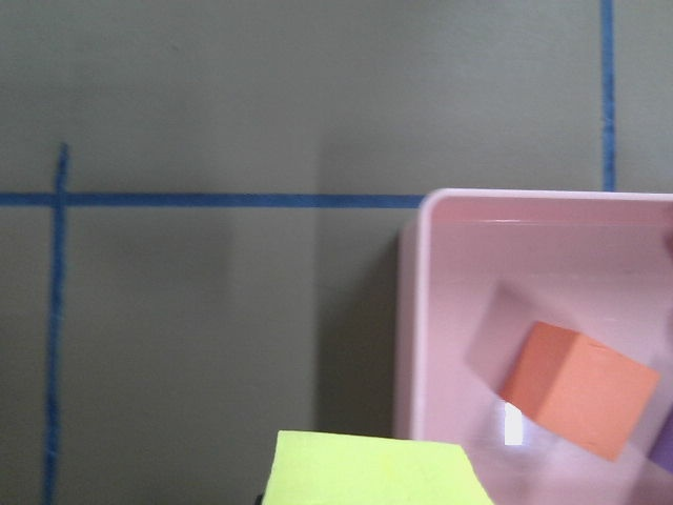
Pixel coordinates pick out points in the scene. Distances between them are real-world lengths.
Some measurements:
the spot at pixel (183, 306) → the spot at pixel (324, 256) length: 0.11 m
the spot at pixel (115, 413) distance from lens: 0.35 m
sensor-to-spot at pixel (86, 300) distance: 0.35 m
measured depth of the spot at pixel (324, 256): 0.36 m
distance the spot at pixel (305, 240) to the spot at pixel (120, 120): 0.16 m
